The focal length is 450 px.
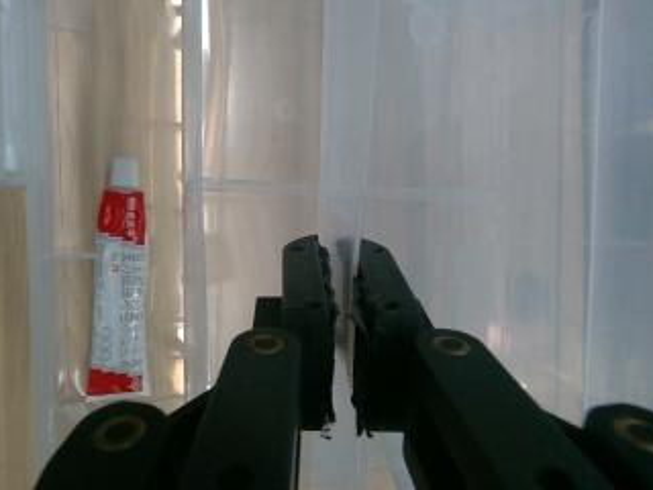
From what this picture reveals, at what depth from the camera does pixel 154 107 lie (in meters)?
0.25

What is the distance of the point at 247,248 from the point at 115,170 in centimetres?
8.9

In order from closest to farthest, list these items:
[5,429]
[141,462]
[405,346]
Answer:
[141,462] → [405,346] → [5,429]

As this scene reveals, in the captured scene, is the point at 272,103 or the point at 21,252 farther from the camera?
the point at 272,103

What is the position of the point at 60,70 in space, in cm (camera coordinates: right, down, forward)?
(-14.5, -9.5, 23.0)

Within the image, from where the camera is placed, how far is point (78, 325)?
9.27 inches

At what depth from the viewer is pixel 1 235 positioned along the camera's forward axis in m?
0.22

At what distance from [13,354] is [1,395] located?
0.02 metres

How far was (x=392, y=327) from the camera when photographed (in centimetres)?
7.7

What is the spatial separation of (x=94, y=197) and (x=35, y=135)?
101 millimetres

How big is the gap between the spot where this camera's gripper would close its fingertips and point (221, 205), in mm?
173

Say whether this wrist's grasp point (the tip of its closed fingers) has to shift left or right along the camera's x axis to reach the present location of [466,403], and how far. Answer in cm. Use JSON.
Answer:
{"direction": "right", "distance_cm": 1.8}

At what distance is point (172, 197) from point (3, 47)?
0.13 meters

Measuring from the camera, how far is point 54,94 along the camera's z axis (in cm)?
22.9

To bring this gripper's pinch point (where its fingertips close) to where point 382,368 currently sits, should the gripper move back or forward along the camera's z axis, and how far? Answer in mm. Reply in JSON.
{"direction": "back", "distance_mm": 35}

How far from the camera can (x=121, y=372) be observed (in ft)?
0.78

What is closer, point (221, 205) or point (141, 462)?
point (141, 462)

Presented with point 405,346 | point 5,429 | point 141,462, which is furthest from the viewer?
point 5,429

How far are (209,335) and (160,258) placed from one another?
56 mm

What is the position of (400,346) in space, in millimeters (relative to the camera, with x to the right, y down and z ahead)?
(13, 17, 77)

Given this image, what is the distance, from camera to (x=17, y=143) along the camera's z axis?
0.462ft

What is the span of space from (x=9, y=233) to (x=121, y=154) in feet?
0.24

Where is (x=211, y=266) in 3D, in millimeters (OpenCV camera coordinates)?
(-71, 13, 268)

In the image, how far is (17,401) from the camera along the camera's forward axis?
0.735 feet

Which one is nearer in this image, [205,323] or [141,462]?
[141,462]

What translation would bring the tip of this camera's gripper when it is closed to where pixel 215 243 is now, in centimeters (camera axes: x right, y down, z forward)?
(-6.9, -0.7, 15.6)

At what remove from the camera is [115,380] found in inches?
9.38
